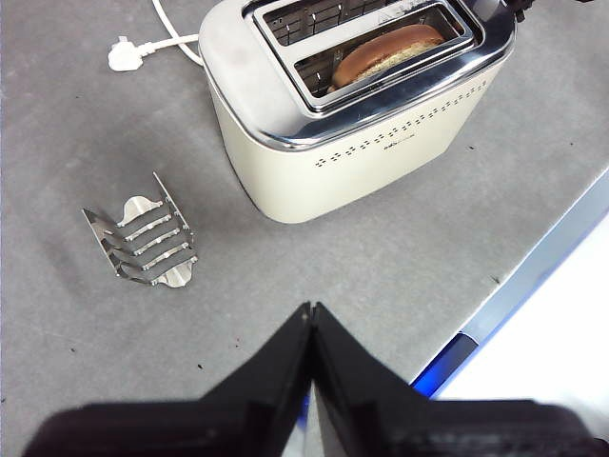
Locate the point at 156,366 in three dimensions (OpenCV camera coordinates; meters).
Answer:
(-0.152, 0.134, 0.424)

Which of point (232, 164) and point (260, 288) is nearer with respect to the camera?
point (260, 288)

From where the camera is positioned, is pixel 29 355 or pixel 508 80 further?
pixel 508 80

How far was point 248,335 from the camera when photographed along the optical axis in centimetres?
43.7

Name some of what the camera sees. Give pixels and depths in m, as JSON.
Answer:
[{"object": "rack", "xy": [143, 242], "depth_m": 0.468}, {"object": "toaster", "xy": [324, 142], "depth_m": 0.317}]

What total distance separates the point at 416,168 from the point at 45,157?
1.395 feet

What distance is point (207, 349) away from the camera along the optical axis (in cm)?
43.2

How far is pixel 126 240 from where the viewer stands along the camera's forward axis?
46.4 cm

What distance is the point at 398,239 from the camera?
479 millimetres

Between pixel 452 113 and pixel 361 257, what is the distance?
0.565 ft

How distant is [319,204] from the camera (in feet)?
1.427

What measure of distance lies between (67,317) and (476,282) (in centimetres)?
42.5

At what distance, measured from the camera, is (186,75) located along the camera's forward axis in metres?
0.546

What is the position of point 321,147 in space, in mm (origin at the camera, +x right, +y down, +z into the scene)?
(7, -61, 319)

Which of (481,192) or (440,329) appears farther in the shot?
(481,192)

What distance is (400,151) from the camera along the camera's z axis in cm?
41.3

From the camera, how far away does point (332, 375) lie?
8.8 cm

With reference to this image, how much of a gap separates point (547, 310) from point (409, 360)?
16.3 cm
